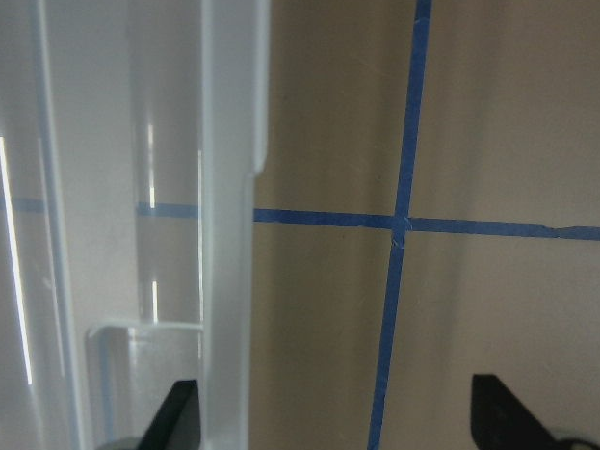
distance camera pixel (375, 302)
345 mm

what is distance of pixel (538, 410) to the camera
368 mm

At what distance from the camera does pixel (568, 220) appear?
325 mm

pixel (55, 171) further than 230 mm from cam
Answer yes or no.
yes

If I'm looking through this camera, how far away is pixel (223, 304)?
347 mm

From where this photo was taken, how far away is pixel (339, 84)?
303 mm

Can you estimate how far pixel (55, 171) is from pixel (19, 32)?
94 mm

